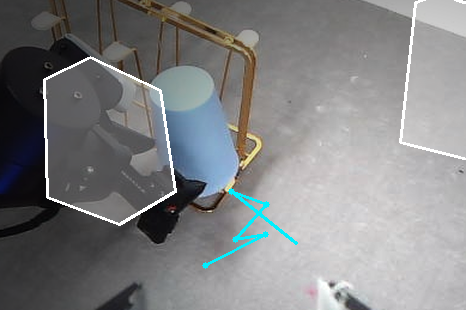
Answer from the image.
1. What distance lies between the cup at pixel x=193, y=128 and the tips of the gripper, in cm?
33.9 centimeters in a straight line.
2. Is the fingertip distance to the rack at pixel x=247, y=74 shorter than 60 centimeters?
Yes
